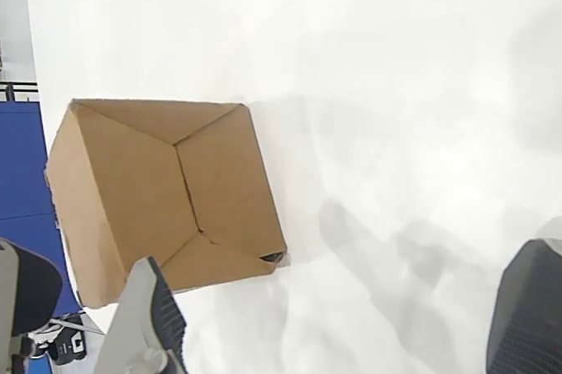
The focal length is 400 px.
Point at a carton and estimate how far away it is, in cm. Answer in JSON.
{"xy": [170, 197], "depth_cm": 17.4}
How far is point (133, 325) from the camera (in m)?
0.093
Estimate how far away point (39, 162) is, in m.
1.047
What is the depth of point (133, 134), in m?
0.165
